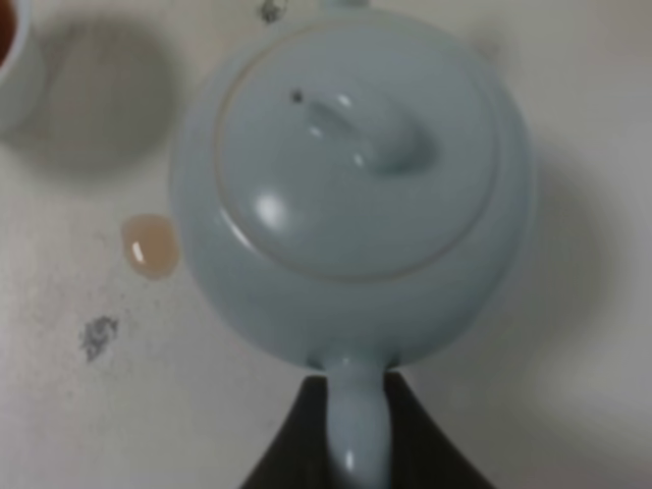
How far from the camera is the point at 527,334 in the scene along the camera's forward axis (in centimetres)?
17.4

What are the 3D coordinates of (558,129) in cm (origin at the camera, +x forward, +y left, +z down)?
(18.4, -6.8, -3.4)

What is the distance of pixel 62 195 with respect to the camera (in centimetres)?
18.2

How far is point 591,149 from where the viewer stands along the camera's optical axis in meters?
0.18

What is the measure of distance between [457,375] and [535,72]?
0.09 metres

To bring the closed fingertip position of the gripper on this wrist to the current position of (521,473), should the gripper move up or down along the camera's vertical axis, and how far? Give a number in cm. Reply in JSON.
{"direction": "down", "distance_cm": 3.1}

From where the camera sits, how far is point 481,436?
16.9 cm

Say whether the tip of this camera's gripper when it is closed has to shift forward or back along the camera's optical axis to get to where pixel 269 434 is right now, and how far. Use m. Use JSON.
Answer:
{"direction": "forward", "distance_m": 0.049}

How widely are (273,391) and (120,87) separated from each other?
0.331 feet

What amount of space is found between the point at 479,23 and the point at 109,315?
0.14 meters

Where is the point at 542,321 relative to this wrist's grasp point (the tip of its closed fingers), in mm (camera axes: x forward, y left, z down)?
(55, -58, -9)

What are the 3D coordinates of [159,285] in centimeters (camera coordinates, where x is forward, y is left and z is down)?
(17.6, 4.8, 1.1)

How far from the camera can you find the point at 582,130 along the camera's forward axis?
184 millimetres

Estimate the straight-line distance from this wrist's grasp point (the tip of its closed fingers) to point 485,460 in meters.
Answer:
0.07

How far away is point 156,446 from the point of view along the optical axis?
0.356 ft

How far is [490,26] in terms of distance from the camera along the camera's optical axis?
0.19 m

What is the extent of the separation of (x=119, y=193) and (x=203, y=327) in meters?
0.05

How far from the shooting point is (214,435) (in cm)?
16.9

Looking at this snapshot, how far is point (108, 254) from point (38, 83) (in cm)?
5.3

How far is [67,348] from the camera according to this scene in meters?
0.17

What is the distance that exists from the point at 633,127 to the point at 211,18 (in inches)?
5.12

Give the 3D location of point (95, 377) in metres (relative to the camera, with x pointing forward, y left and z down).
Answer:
(0.172, 0.064, 0.036)
